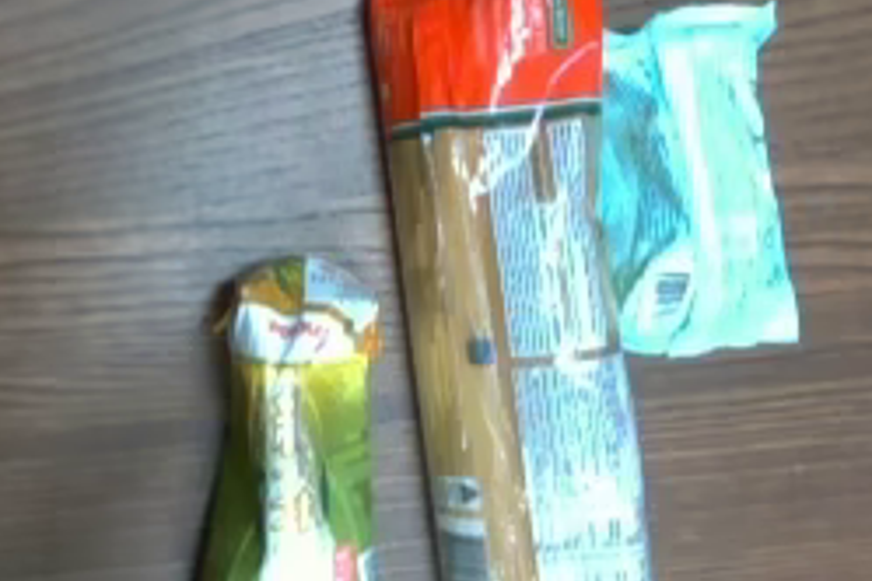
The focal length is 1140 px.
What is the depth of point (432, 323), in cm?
38.9
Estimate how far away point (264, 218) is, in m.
0.408
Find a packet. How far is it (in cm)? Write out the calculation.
Position in the image: (485, 36)
Endpoints: (416, 392), (625, 367)
Size in pixels = √((625 - 416)² + (392 - 367)²) = 210 px
Real size ≈ 7.0 cm
Distance = focal length × real size / size in pixels = 1140 × 7.0 / 210 = 38.0 cm
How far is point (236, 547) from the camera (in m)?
0.366
